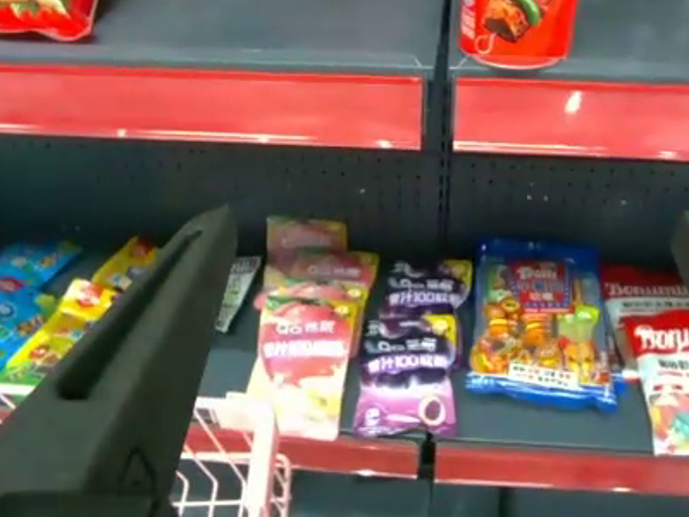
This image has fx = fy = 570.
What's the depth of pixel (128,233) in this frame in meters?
About 0.85 m
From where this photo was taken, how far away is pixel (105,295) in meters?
About 0.75 m
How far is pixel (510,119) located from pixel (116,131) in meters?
About 0.23 m
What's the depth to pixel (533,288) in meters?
About 0.66 m
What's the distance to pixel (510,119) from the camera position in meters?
About 0.29 m
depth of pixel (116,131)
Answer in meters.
About 0.34 m
